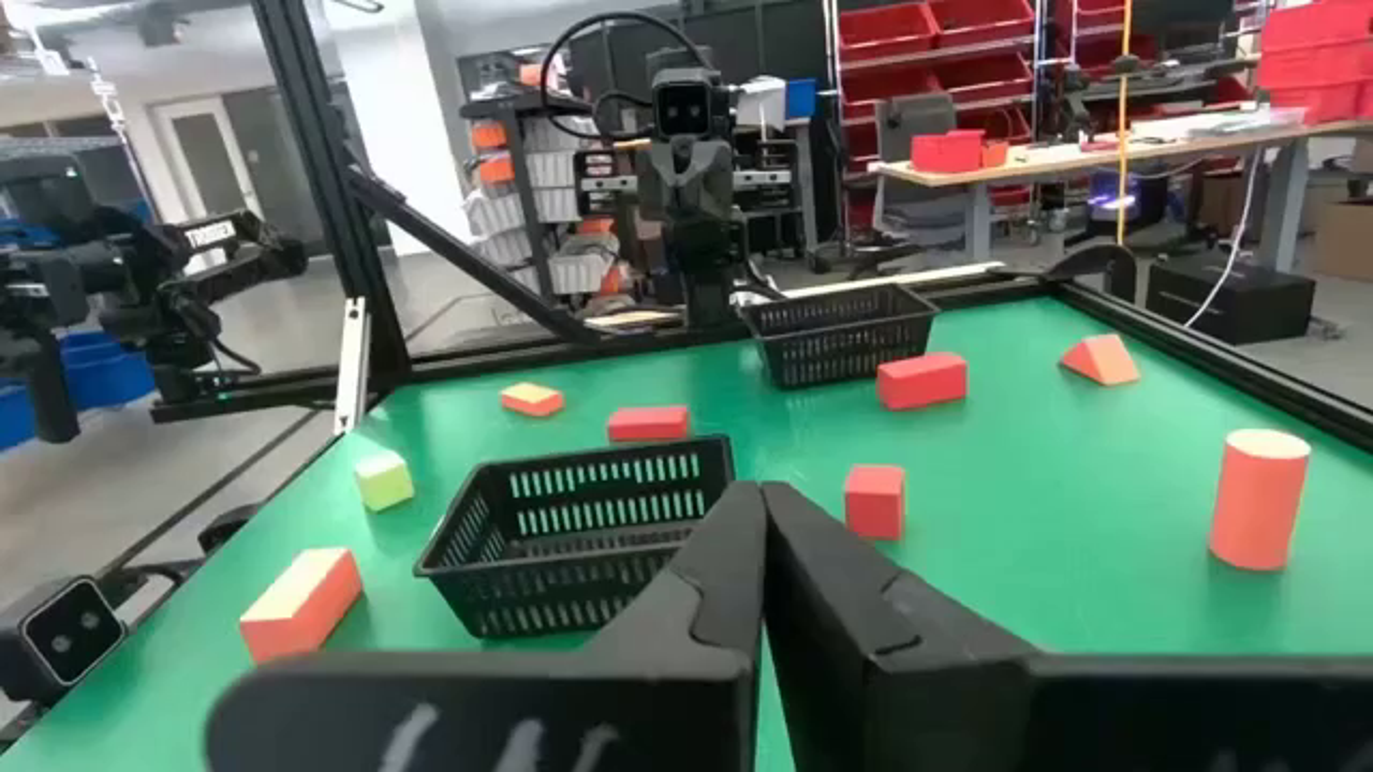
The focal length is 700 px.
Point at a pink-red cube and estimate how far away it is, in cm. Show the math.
Pixel: (640, 425)
Edges: (607, 425), (689, 422)
Apparent span = √((689 - 607)² + (425 - 422)²) = 82 px
True span ≈ 6.5 cm
Depth = focal length × true span / apparent span = 700 × 6.5 / 82 = 55.5 cm
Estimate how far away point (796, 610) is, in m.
0.081
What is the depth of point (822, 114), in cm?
484.9
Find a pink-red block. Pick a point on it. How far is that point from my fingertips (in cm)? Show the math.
Where the fingertips would meet: at (760, 510), depth ≈ 10.9 cm
Pink-red block: at (923, 382), depth ≈ 52.4 cm
Forward = object depth - fingertip depth = 52.4 - 10.9 = 41.5 cm
Right of the fingertips ≈ 16.3 cm
Down from the fingertips ≈ -2.5 cm
Straight-line distance = √(forward² + right² + down²) = √(41.5² + 16.3² + (-2.5)²) = 44.7 cm
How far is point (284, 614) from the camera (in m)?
0.339
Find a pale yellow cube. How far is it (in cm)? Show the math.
Pixel: (382, 472)
Edges: (375, 454), (392, 505)
Apparent span = √((392 - 375)² + (505 - 454)²) = 54 px
True span ≈ 3.8 cm
Depth = focal length × true span / apparent span = 700 × 3.8 / 54 = 49.3 cm
